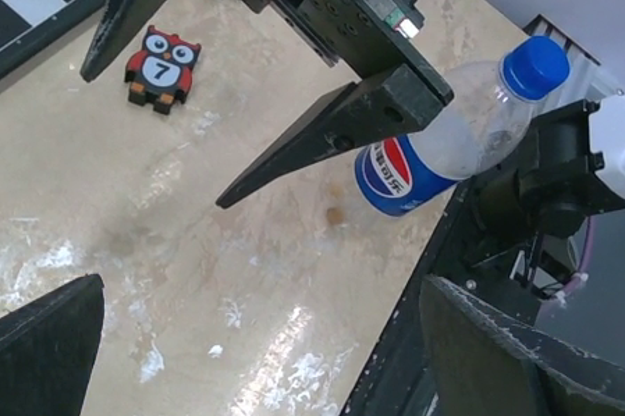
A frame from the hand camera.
Question: Turn this photo upside down. Is the gripper then to the left or right of the blue cap located at <536, 67>?
Options: right | left
Answer: right

Question: If you stood in front of the camera looking at it, would the blue cap located at <536, 67> be on your right?
Options: no | yes
Answer: no

